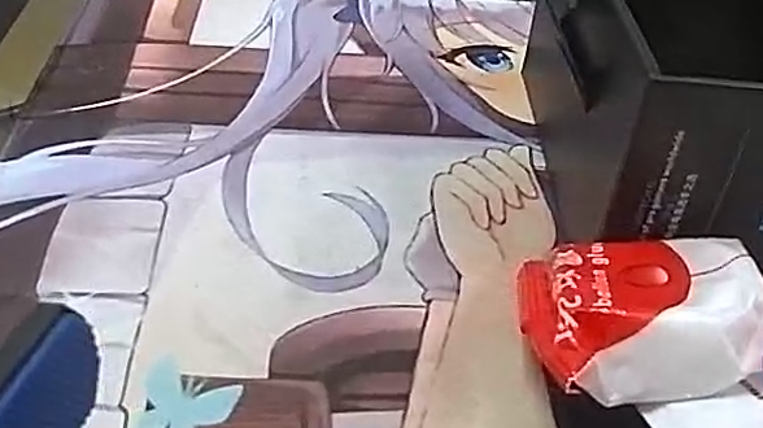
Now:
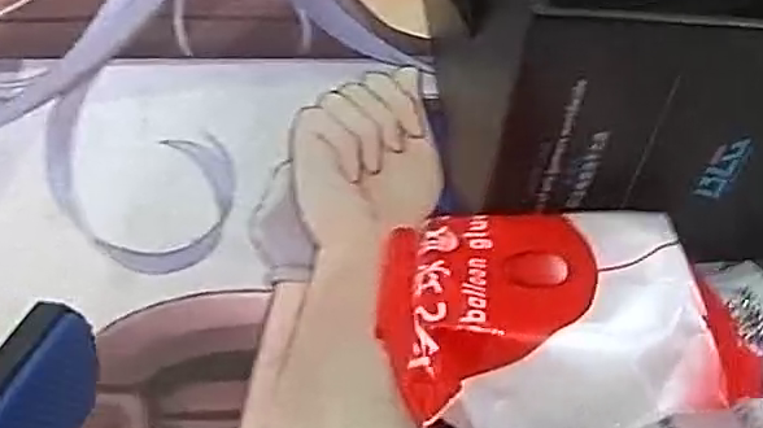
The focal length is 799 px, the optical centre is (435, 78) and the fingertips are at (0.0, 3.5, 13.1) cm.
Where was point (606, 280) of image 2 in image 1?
[698, 281]
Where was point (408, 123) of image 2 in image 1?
[524, 187]
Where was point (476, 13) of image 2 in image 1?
[592, 91]
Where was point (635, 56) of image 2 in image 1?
[718, 114]
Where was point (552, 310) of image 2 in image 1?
[659, 300]
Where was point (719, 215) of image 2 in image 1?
out of view
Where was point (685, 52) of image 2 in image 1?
[754, 112]
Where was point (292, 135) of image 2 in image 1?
[432, 193]
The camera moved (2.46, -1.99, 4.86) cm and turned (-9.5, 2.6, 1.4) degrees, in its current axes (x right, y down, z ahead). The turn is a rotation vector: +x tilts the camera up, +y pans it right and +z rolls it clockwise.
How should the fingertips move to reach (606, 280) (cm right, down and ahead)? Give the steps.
Match in image 1: (698, 281)
Lens distortion: significant, but it mostly cancels in the depth
Corrected for the turn = (698, 281) rotated by (9.5, -2.6, -1.4) degrees = (655, 137)
Disparity in y = 137 - 280 = -143 px
Pixels from centre = 137 - 78 = 59 px
Depth = (focal length * move down - pixels from centre * move ahead) / disparity = (799 * (-1.99) - 59 * 4.86) / (-143) = (-1590.01 - 286.74) / (-143) = -1876.75 / (-143) = 13.1 cm
Right of the camera ≈ 2.9 cm
Down from the camera ≈ 3.5 cm
Offset = (right, down, depth) - fingertips = (2.9, 3.5, 13.1) - (0.0, 3.5, 13.1) = (2.9, 0.0, 0.0) cm
Between the fingers? maybe
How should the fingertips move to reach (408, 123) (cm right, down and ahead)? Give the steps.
Match in image 1: (524, 187)
Lens distortion: small
Corrected for the turn = (524, 187) rotated by (9.5, -2.6, -1.4) degrees = (488, 52)
Disparity in x = 488 - 408 = 80 px
Pixels from centre = 488 - 435 = 53 px
Depth = (focal length * move right - pixels from centre * move ahead) / disparity = (799 * 2.46 - 53 * 4.86) / 80 = (1965.54 - 257.58) / 80 = 1707.96 / 80 = 21.3 cm
Right of the camera = (x - centre x) * depth / focal length = (408 - 435) * 21.3 / 799 = -0.7 cm
Down from the camera = (y - centre y) * depth / focal length = (123 - 78) * 21.3 / 799 = 1.2 cm
Offset = (right, down, depth) - fingertips = (-0.7, 1.2, 21.3) - (0.0, 3.5, 13.1) = (-0.7, -2.3, 8.2) cm
Between the fingers? no
